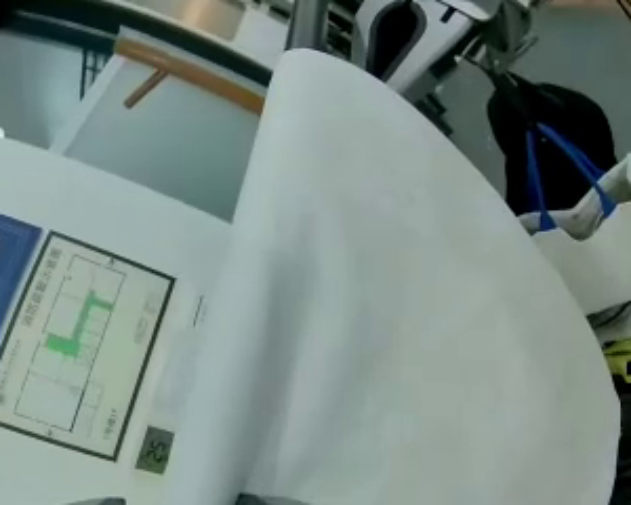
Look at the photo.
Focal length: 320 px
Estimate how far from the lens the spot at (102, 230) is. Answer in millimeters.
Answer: It's roughly 418 mm from the lens.
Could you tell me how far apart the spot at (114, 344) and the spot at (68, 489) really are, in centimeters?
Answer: Looks like 22.4 cm.
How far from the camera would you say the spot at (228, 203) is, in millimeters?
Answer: The spot at (228, 203) sits about 1054 mm away.
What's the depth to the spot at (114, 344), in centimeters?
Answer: Around 36.9 cm.
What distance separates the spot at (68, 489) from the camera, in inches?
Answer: The camera is 9.8 in from the spot at (68, 489).
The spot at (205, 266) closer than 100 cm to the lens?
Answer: yes
